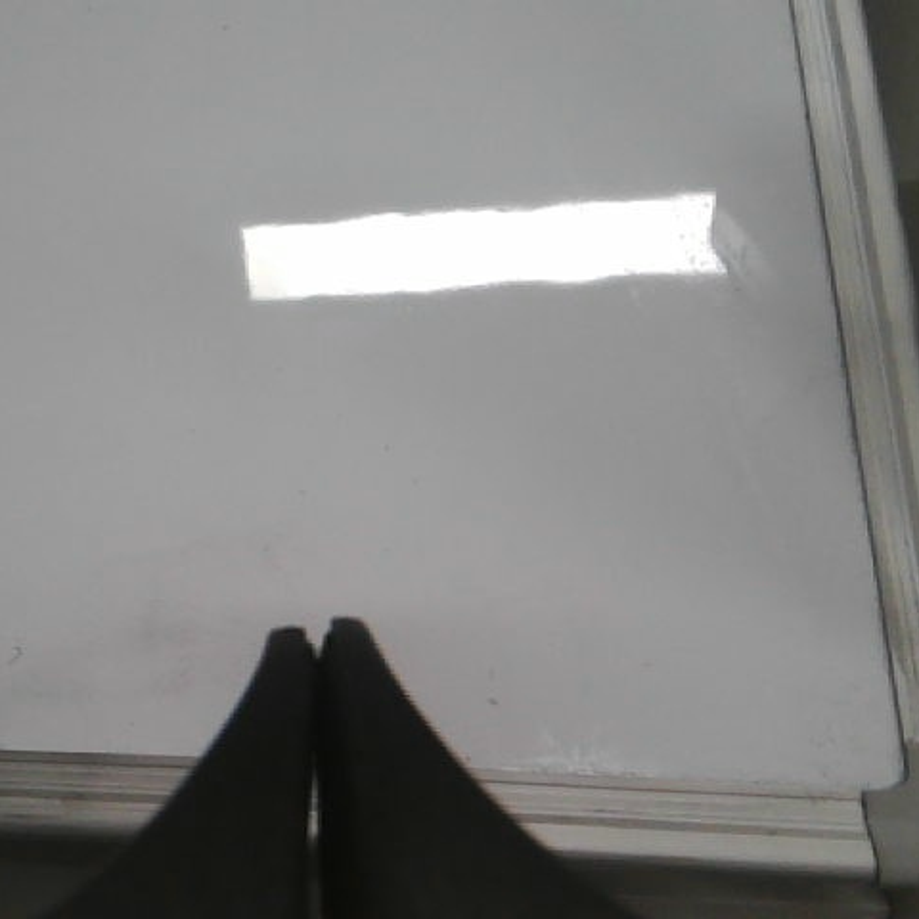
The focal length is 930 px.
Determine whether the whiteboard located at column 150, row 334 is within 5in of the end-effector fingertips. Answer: no
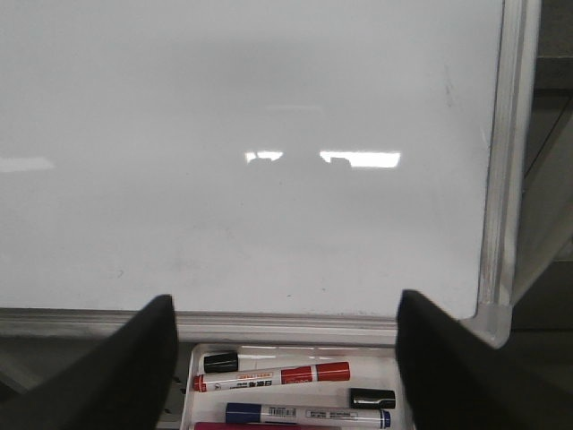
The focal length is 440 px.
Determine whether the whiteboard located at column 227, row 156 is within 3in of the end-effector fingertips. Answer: no
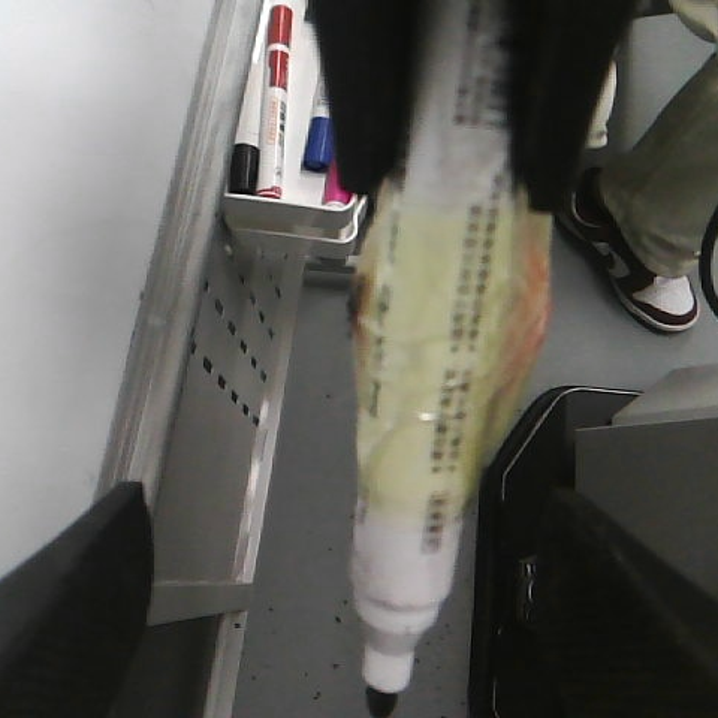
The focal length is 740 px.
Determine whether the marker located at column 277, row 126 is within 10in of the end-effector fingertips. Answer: no
